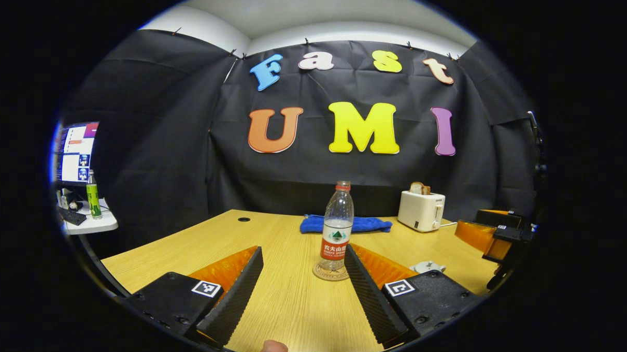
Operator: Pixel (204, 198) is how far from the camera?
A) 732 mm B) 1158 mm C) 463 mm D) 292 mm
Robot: A
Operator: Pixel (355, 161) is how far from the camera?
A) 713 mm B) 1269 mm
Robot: A
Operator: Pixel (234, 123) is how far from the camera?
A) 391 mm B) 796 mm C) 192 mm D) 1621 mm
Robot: B
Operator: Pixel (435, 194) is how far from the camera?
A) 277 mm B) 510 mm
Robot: B
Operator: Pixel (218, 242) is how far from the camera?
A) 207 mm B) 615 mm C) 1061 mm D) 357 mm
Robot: D
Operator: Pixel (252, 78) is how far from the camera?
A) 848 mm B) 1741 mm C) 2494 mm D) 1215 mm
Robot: A
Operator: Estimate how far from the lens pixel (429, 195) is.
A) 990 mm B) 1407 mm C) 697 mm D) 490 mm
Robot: D
